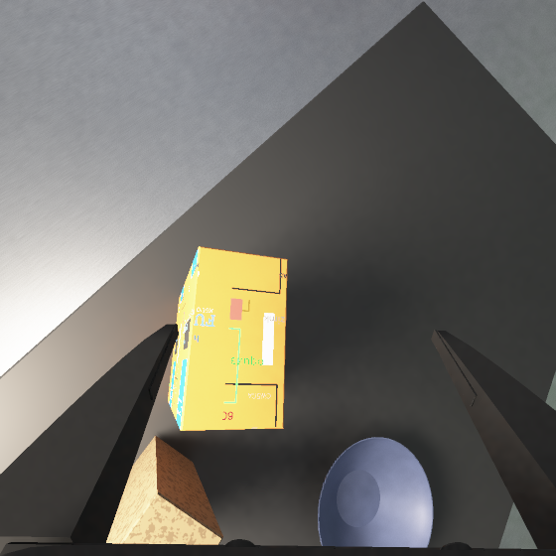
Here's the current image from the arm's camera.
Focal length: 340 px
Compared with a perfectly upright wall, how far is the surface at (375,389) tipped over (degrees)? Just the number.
90
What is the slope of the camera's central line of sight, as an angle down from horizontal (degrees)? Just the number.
66
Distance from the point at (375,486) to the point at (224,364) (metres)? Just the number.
0.27
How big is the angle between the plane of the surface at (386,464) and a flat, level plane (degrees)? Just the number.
38
